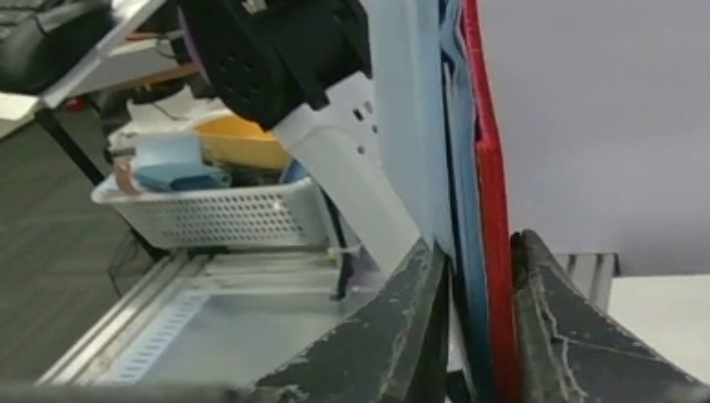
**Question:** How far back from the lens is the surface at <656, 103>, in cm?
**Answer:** 72.1 centimetres or so.

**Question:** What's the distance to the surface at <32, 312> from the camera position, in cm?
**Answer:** I'd say 276.8 centimetres.

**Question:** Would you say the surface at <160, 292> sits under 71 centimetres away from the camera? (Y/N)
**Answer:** N

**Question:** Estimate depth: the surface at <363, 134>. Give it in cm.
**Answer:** That's 49.6 centimetres.

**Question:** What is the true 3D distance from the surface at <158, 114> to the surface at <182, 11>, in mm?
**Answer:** Straight line: 951 millimetres.

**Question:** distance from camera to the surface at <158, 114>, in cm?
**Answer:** Close to 141.9 centimetres.

